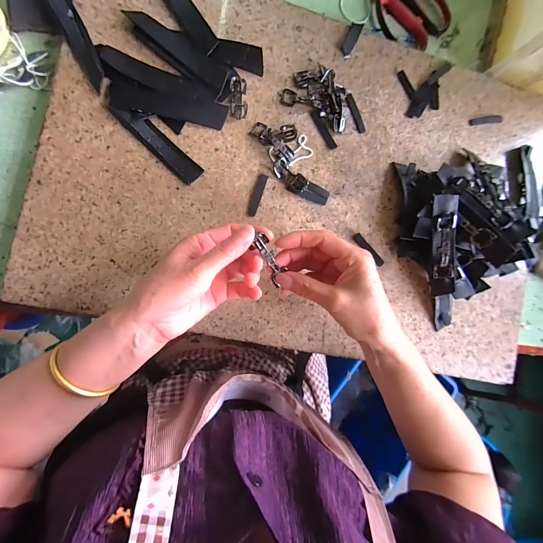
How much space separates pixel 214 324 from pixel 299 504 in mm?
171

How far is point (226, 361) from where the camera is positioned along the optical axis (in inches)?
15.05

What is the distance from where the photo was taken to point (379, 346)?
0.788 feet

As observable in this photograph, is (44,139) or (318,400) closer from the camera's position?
(44,139)

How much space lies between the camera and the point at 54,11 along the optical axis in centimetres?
27.9

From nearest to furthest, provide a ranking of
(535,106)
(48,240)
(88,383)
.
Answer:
(88,383) < (48,240) < (535,106)

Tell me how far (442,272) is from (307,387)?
0.938ft

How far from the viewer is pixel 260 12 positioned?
0.32 m

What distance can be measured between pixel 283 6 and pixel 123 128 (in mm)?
233

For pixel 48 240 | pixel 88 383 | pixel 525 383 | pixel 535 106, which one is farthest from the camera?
pixel 525 383

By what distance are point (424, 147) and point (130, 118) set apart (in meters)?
0.34

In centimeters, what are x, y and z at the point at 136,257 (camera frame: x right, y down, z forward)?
(-14.1, -1.4, 28.8)

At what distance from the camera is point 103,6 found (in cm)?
29.0

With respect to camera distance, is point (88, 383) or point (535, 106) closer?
point (88, 383)

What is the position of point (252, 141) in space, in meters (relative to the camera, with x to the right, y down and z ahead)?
(-0.021, -0.146, 0.310)

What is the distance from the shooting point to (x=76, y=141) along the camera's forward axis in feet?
0.92

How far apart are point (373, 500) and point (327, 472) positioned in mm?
54

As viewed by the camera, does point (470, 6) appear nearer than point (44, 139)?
No

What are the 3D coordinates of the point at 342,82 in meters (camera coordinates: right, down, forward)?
(0.085, -0.226, 0.331)

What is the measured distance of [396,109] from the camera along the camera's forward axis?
0.34 meters

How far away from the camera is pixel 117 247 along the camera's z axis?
28.5cm

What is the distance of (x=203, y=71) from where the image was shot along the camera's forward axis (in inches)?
11.63

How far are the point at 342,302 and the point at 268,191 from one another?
0.16 m
